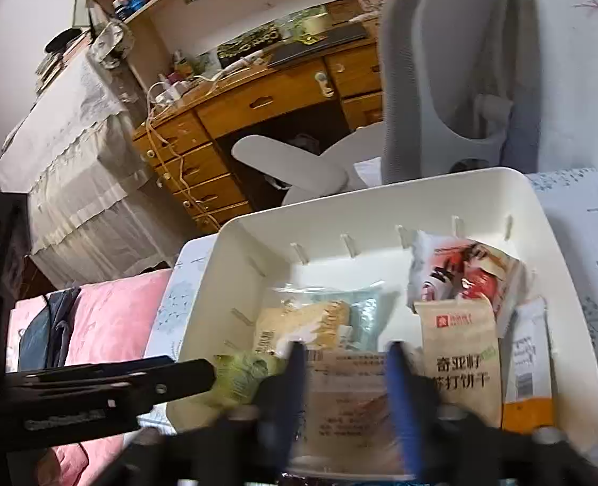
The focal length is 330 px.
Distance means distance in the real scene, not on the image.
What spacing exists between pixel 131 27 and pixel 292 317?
1.546 m

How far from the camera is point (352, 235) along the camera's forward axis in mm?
348

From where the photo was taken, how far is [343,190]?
18.08 inches

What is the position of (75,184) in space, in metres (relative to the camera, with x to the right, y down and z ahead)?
(-1.078, -0.290, 1.267)

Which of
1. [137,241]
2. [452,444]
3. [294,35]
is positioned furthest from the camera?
[137,241]

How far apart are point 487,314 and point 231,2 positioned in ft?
5.192

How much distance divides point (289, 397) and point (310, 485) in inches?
7.57

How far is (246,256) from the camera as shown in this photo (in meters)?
0.380

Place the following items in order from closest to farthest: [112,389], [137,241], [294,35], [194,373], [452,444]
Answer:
[452,444] < [112,389] < [194,373] < [294,35] < [137,241]

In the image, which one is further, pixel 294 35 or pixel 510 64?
pixel 294 35

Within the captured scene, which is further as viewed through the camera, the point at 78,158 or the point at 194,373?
the point at 78,158

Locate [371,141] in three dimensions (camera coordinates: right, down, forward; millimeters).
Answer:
(199, -290, 875)

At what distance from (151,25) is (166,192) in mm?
878

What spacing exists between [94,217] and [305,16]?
1343 millimetres

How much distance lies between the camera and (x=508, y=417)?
0.171 metres

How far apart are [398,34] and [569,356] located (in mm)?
316

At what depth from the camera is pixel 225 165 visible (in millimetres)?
1235

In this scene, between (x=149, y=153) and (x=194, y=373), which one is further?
(x=149, y=153)

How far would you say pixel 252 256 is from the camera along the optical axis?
0.385 meters

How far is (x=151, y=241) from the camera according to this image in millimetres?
1463

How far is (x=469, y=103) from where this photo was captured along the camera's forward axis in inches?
18.39

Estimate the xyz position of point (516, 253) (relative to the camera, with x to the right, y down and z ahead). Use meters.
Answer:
(0.217, 0.008, 0.275)

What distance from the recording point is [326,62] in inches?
34.58
